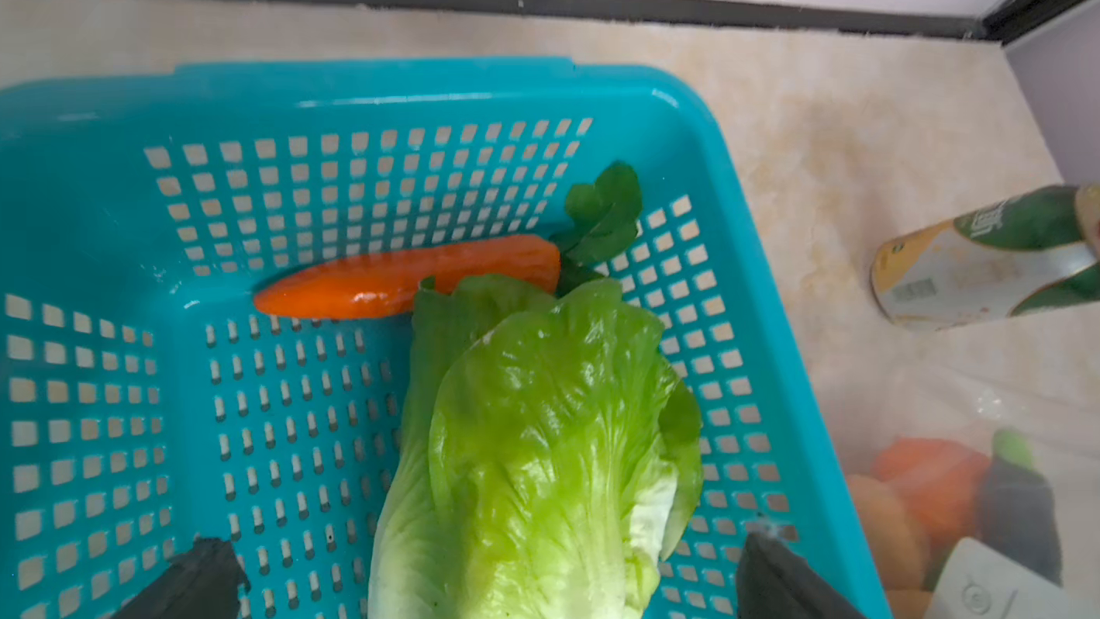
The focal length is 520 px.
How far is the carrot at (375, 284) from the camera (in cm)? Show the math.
Actual span ≈ 14.1 cm
Edge pixels: (254, 300), (561, 262)
Span in the image = √((561 − 254)² + (300 − 262)²) = 309 px
Depth = focal length × actual span ÷ span in the image = 520 × 14.1 ÷ 309 = 23.7 cm
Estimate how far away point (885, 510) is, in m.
0.270
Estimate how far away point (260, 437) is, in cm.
22.4
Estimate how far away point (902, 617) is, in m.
0.229
